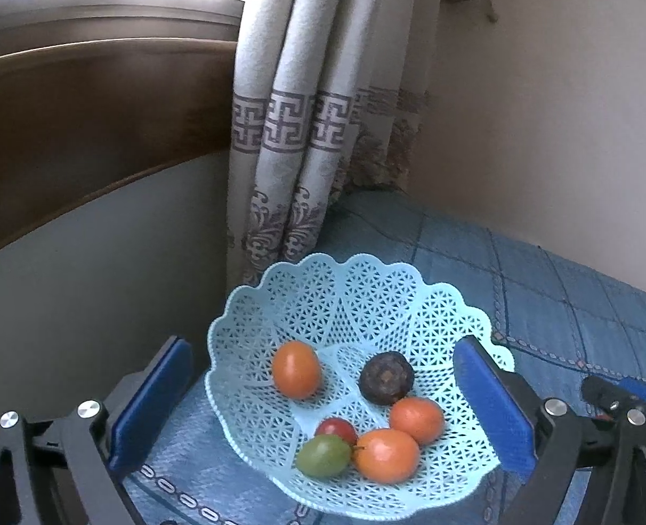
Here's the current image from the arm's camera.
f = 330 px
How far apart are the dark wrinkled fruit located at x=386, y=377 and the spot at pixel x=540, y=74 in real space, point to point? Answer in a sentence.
It comes to 1.135 metres.

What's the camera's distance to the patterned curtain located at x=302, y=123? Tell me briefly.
Approximately 0.244 metres.

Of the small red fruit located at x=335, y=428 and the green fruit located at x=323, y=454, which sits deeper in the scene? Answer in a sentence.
It's the small red fruit.

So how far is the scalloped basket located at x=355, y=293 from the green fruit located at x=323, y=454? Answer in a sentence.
My estimate is 0.156 metres.

